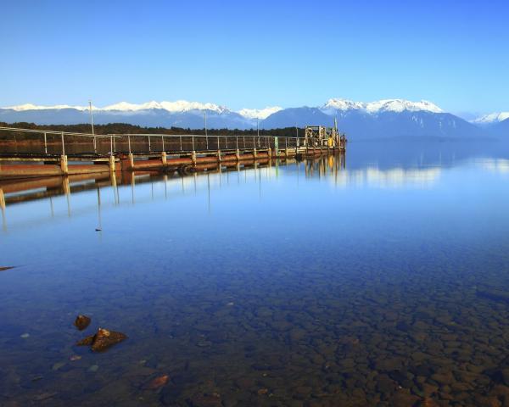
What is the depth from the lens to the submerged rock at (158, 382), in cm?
662.9
